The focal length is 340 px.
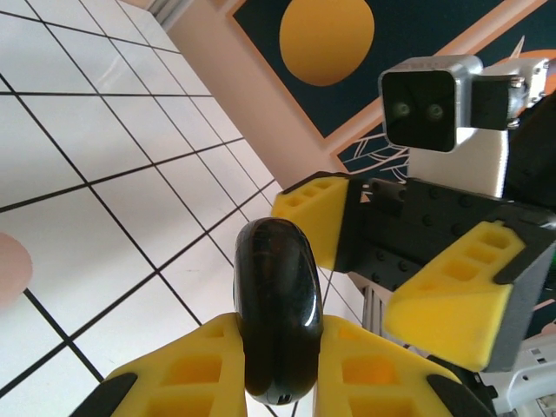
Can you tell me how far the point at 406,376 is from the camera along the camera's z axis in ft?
0.20

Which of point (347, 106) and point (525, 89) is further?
point (347, 106)

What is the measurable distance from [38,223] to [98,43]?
0.31 m

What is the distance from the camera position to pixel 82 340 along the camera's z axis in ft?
0.76

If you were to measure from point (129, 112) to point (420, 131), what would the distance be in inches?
14.17

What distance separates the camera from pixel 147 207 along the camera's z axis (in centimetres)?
35.2

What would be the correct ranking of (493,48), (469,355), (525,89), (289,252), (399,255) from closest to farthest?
(289,252) < (469,355) < (525,89) < (399,255) < (493,48)

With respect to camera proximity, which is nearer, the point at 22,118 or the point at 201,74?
the point at 22,118

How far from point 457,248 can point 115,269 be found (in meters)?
0.25

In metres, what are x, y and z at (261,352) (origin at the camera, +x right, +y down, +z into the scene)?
(-0.003, 0.031, 0.074)

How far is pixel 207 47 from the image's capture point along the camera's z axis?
0.71 metres

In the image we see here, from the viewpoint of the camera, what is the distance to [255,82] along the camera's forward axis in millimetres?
707

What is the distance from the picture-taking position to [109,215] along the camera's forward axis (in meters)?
0.31

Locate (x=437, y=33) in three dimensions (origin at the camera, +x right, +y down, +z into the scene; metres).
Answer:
(0.282, -0.310, 0.596)

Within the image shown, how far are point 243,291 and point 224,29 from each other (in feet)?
2.40

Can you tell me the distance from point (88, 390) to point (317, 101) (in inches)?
23.99

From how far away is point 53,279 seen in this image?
238mm

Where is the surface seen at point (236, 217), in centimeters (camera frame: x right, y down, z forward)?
(-5.5, 1.0, 47.8)

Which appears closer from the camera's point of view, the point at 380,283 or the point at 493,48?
the point at 380,283

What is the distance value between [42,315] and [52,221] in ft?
0.25

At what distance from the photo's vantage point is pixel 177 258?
1.135 feet

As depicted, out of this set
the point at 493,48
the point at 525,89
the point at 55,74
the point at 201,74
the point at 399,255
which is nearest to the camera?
the point at 525,89

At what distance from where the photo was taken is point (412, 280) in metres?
0.12
